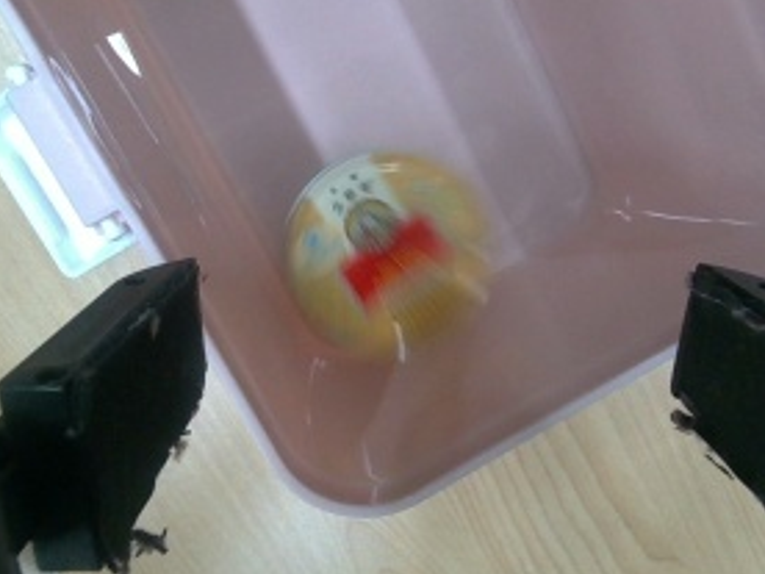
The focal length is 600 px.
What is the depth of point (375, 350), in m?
0.241
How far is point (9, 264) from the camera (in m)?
0.251
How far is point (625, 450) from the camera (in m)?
0.290
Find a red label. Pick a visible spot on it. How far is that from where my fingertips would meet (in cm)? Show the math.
Where the fingertips would meet: at (426, 303), depth ≈ 11.2 cm
Red label: at (372, 270), depth ≈ 23.8 cm
Forward = object depth - fingertip depth = 23.8 - 11.2 = 12.6 cm
Right of the fingertips ≈ -1.1 cm
Down from the fingertips ≈ -0.6 cm
Total distance = √(forward² + right² + down²) = √(12.6² + (-1.1)² + (-0.6)²) = 12.7 cm
